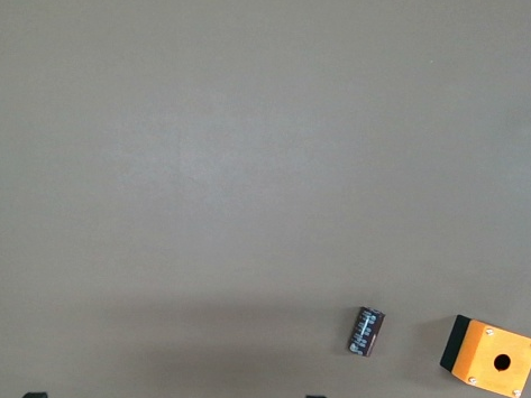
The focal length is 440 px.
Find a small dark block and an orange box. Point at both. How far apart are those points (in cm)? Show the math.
Small dark block: pixel (366, 332), depth ≈ 56.9 cm
Orange box: pixel (491, 355), depth ≈ 53.6 cm
Difference in the image plane ≈ 14.6 cm
Depth difference = 56.9 − 53.6 = 3.3 cm
Total distance = √(difference in the image plane² + depth difference²) = √(14.6² + 3.3²) = 15.0 cm
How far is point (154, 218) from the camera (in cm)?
58.8
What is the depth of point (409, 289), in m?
0.59
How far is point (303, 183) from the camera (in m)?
0.58
